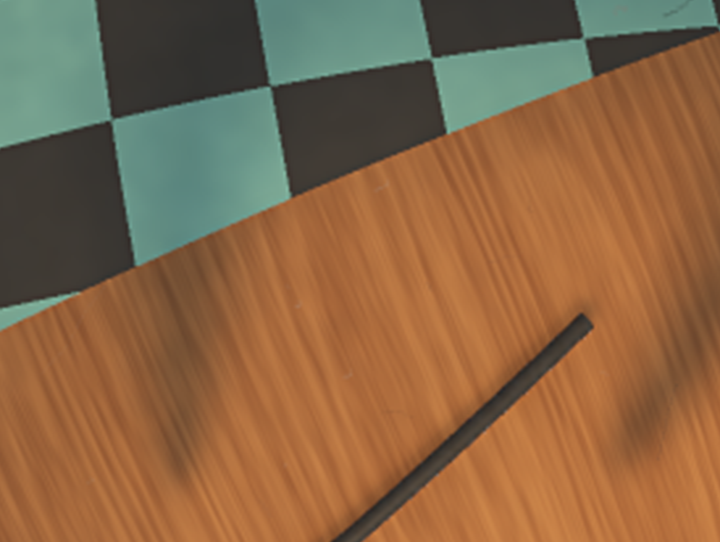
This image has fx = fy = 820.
(1) From the camera, how far is point x=314, y=369?
Solution: 174mm
(2) What is the distance between the camera and point x=109, y=451?
Solution: 172mm
(3) Give me the depth of point x=540, y=188.
Solution: 176mm
(4) How much distance separates the camera from point x=534, y=217?
Solution: 176mm
(5) Point x=148, y=251 to point x=109, y=451, how far?
Solution: 45mm
